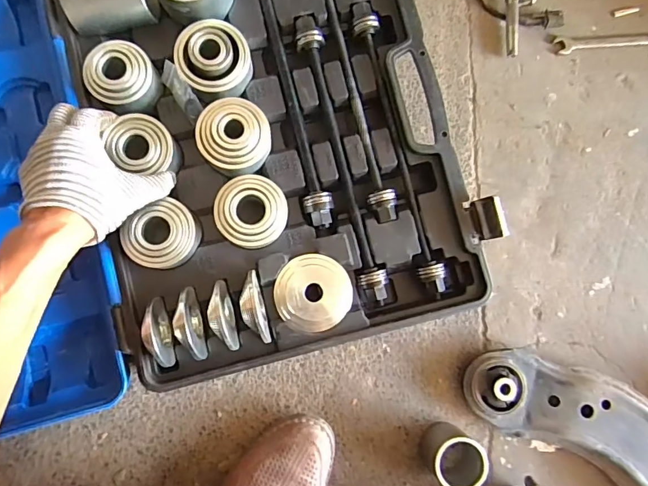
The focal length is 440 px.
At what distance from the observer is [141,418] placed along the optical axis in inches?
19.97

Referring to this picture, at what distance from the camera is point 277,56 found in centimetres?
51.3

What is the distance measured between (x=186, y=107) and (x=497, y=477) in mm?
560

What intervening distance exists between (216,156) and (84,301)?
223mm

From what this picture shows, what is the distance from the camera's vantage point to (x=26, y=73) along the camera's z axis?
0.507 metres

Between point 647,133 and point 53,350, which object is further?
point 647,133

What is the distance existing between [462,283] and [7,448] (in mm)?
540

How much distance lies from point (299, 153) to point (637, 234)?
17.58 inches

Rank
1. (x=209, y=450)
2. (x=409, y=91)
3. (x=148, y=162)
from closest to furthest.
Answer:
(x=148, y=162)
(x=209, y=450)
(x=409, y=91)

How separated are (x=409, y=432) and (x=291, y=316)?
20.2cm

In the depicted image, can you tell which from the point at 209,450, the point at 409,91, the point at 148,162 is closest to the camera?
the point at 148,162

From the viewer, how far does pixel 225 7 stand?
510 millimetres

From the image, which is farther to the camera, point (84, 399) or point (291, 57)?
point (291, 57)

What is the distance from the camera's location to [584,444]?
50.5 centimetres

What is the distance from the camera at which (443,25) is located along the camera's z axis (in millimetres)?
580

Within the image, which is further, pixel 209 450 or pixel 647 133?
pixel 647 133

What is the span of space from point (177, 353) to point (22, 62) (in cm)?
37.3

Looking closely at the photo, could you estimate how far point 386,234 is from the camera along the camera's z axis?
1.681 feet

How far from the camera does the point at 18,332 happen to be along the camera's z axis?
13.58 inches

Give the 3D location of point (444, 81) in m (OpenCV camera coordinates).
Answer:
(0.157, -0.210, 0.572)

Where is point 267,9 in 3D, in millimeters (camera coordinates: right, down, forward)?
(-66, -274, 516)

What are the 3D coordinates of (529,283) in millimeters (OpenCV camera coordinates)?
(258, 50, 557)

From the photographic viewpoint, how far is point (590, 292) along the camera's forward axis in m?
0.561
